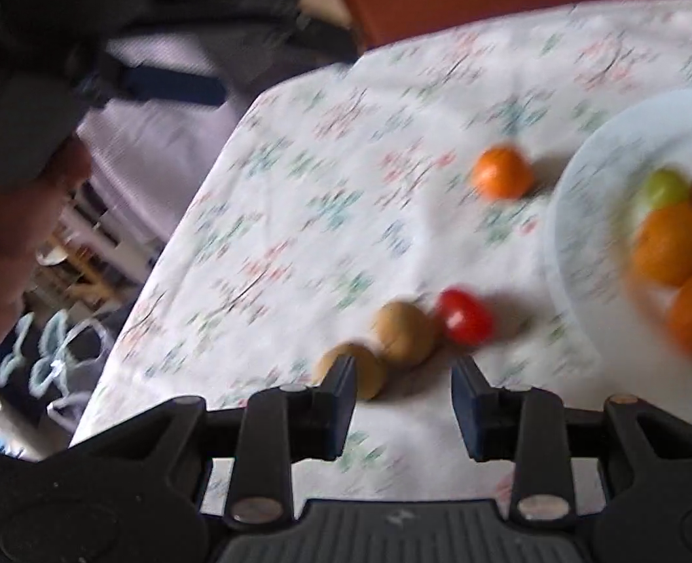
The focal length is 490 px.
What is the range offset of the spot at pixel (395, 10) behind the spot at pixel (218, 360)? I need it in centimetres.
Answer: 7.9 cm.
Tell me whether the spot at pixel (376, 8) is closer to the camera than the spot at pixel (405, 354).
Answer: No.
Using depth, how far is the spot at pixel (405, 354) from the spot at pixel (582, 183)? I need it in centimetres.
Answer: 11.4 cm.
